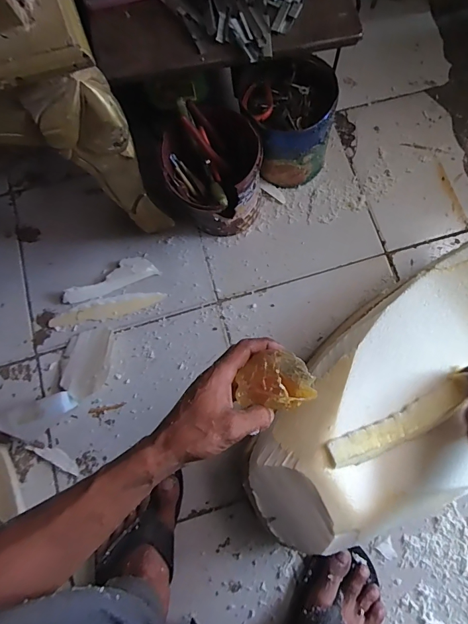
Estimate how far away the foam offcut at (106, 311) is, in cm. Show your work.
Endpoints: (48, 326), (164, 294)
Physical size ≈ 20.0 cm
Size in pixels = √((164 - 48)² + (326 - 294)²) = 120 px
Focal length ≈ 380 px
Distance from the camera = focal length × physical size / size in pixels = 380 × 20.0 / 120 = 63.3 cm
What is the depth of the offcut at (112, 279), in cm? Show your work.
Endpoints: (61, 300), (153, 264)
Physical size ≈ 16.4 cm
Size in pixels = √((153 - 61)² + (300 - 264)²) = 99 px
Distance from the camera = focal length × physical size / size in pixels = 380 × 16.4 / 99 = 62.9 cm
